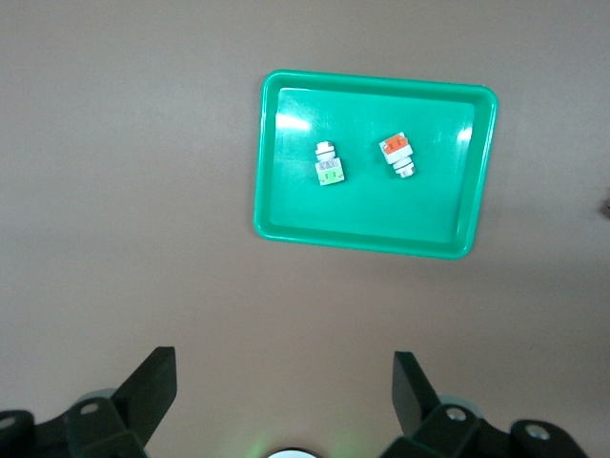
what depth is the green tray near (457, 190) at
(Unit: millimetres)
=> 568 millimetres
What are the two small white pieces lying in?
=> The green tray
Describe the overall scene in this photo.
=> A shiny green rectangular tray sits on a plain greyish-beige surface, with two small white pieces inside it, one with an orange end and one with a light green end. Two black gripper fingers reach in from the bottom of the view.
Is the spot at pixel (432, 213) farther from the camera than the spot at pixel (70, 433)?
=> yes
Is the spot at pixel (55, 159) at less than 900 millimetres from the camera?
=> yes
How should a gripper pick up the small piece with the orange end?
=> Close gently on opposite sides of its body and lift it straight up.
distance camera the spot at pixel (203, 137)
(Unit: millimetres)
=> 581 millimetres
